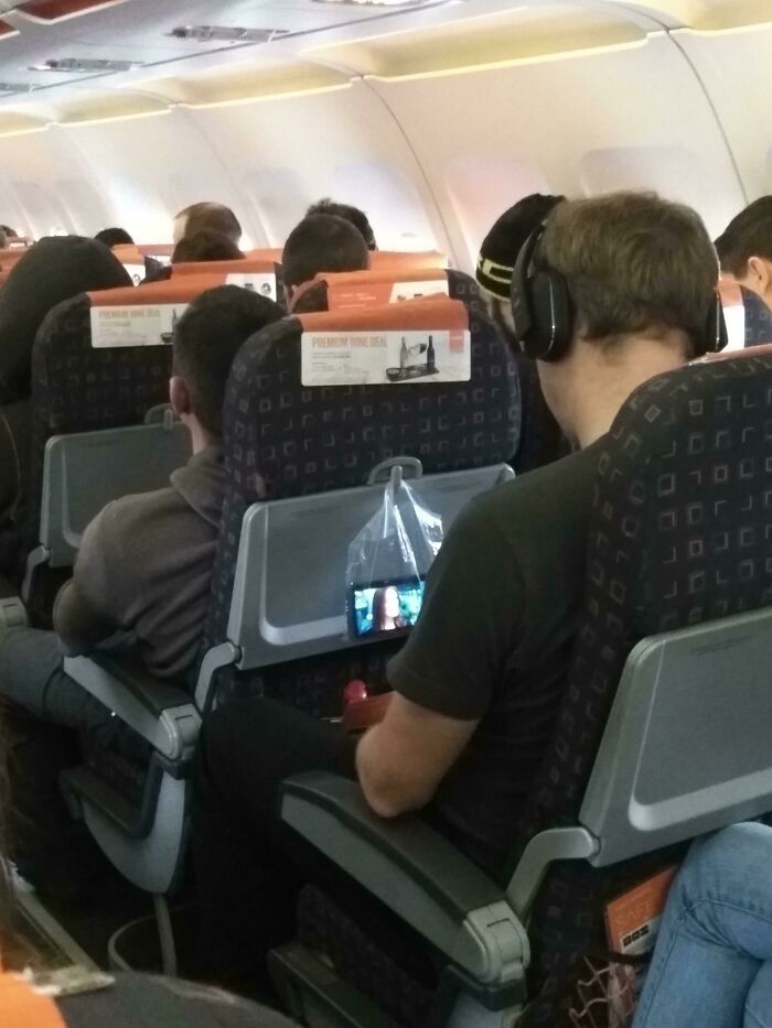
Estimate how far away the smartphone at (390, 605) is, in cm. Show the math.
Opposite edges: (347, 613), (421, 603)
Real span across the view ≈ 13.6 cm
Span in pixels = √((421 − 347)² + (613 − 603)²) = 75 px
Focal length ≈ 1290 px
Depth = focal length × real span ÷ span in pixels = 1290 × 13.6 ÷ 75 = 233.9 cm
